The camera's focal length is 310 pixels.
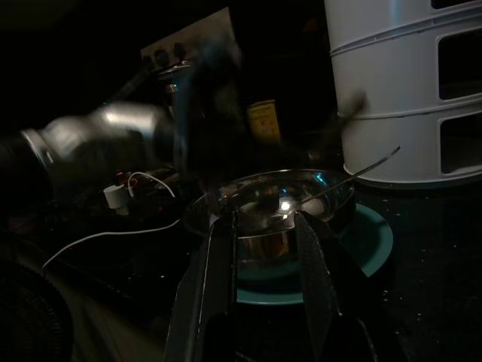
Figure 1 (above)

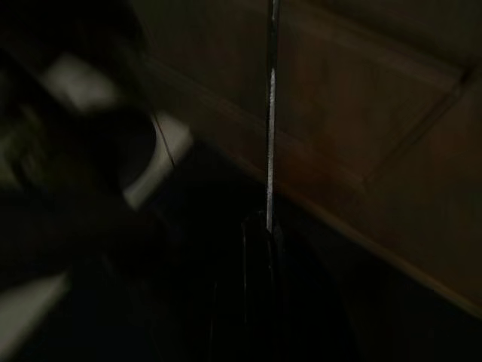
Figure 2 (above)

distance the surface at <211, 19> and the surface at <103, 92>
Around 25.3 inches
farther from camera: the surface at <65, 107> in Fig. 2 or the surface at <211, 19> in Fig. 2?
The surface at <65, 107> in Fig. 2
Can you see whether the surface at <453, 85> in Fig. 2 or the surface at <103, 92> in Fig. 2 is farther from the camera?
The surface at <103, 92> in Fig. 2
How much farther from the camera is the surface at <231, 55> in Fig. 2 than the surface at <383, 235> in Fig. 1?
4.1 inches
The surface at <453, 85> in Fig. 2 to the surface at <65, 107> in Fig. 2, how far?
Around 35.6 inches
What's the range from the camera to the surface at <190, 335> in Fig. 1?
Around 2.4 inches
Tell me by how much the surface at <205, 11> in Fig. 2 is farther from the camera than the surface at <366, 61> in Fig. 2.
Around 3.2 inches
